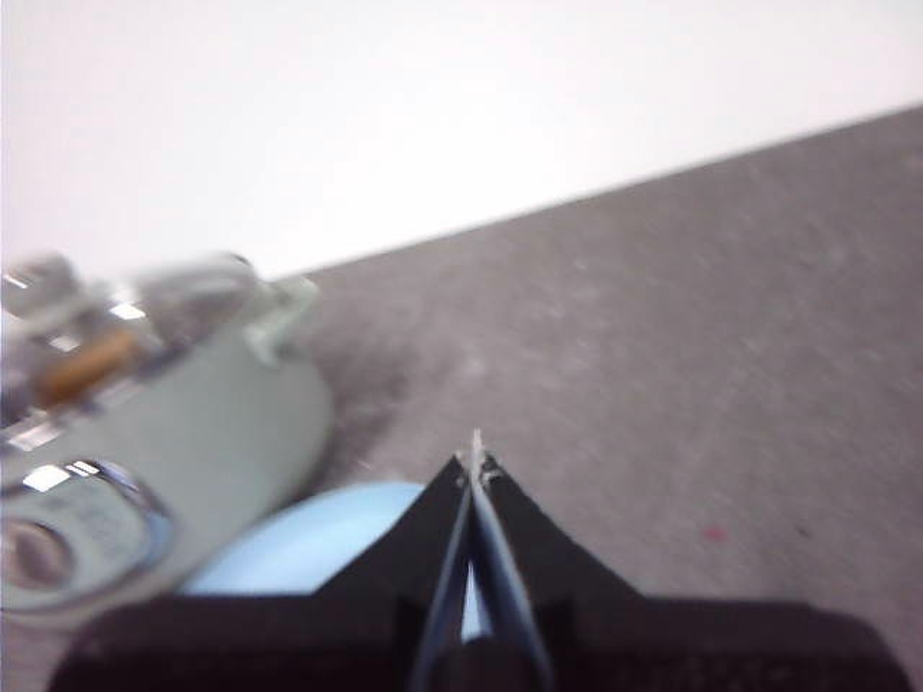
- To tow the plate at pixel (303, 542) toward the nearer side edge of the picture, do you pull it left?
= yes
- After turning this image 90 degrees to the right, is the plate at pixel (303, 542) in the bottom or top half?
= top
